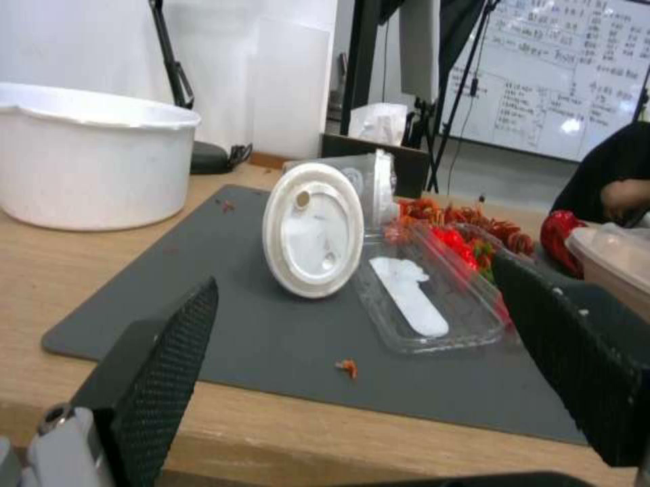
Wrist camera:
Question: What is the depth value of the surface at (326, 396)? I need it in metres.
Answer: Approximately 0.206 m.

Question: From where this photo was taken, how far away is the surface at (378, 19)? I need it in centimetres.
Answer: Approximately 91.3 cm.

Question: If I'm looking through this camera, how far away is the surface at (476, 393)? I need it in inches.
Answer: Approximately 9.0 in.

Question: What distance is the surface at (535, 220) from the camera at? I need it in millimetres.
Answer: Approximately 706 mm.

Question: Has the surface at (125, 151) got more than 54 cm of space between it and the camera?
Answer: No.

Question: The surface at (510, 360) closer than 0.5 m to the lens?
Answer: Yes.

